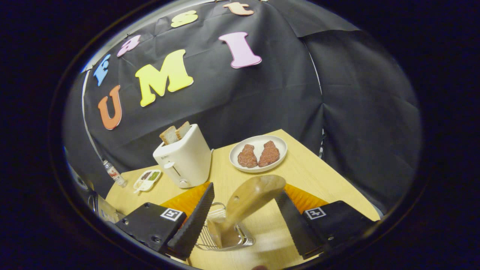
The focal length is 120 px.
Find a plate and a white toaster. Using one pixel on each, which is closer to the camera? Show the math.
Plate: pixel (257, 141), depth ~ 46.7 cm
White toaster: pixel (184, 156), depth ~ 28.0 cm
Compare the depths: 28.0 < 46.7
Closer to the camera: white toaster
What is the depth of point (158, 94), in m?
0.52
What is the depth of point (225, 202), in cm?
25.7
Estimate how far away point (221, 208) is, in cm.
23.6
